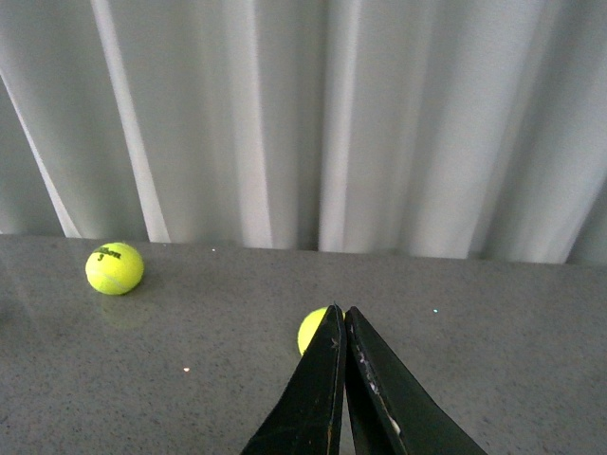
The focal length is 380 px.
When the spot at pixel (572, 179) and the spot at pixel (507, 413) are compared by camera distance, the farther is the spot at pixel (572, 179).
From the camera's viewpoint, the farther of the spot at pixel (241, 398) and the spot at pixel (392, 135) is the spot at pixel (392, 135).
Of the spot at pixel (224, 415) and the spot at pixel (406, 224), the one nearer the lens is the spot at pixel (224, 415).
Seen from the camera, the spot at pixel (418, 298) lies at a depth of 52.5cm.
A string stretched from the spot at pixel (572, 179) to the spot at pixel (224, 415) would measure 54.1cm.
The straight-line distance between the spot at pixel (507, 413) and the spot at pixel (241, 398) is 27.0cm.
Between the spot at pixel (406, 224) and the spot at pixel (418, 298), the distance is 13.6cm.
